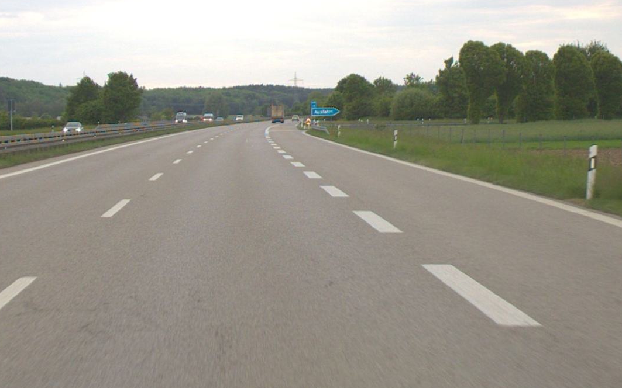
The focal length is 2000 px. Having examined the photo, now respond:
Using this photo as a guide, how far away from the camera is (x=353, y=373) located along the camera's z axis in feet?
39.6

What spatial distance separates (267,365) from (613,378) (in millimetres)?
2122

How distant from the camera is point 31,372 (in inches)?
471

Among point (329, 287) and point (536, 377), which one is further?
point (329, 287)

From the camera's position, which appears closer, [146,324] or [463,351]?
[463,351]

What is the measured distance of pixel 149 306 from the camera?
53.2ft

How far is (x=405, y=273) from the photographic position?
19705mm

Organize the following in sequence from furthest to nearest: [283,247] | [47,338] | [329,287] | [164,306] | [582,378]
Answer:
[283,247] > [329,287] > [164,306] > [47,338] > [582,378]

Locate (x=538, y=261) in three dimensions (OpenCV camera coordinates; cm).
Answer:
(239, 71, 2126)

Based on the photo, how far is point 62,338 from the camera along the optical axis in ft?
45.2

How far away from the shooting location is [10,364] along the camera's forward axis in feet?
40.7

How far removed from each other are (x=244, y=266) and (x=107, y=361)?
7768mm

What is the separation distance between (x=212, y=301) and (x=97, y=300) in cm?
96

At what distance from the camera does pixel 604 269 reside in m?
20.4

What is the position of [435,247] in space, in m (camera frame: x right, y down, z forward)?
(1.44, 0.62, 23.49)

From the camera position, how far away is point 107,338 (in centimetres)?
1390

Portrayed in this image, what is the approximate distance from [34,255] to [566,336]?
29.8 ft

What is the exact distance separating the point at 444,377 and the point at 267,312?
3912 mm

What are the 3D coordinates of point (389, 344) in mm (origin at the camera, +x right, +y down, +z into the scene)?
(534, 1009, 13595)

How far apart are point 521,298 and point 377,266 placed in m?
3.78

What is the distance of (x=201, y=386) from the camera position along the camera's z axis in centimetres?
1141

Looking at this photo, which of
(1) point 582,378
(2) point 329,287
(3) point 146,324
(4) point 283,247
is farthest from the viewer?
(4) point 283,247

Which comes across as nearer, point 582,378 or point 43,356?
point 582,378
